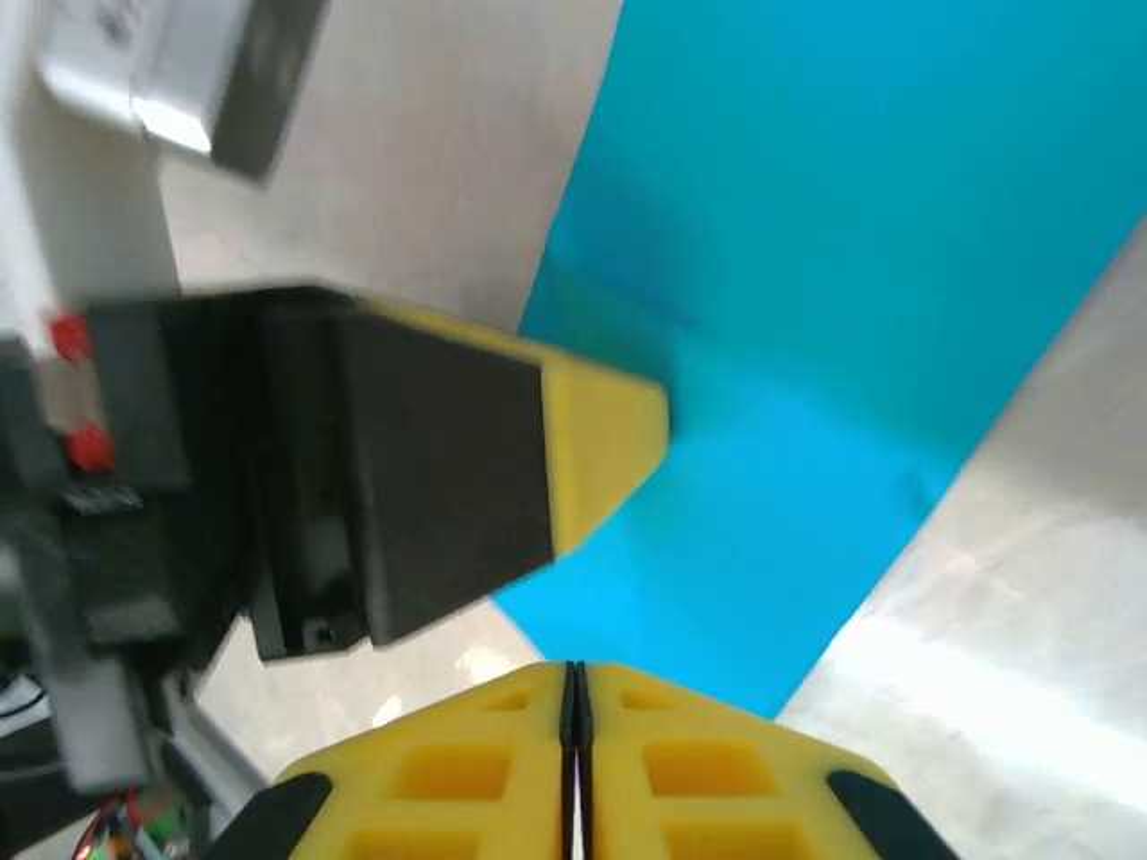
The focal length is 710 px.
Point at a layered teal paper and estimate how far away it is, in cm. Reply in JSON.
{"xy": [837, 215], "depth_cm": 12.4}
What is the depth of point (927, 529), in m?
0.12
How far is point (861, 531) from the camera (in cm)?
13.2
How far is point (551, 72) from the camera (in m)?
0.15
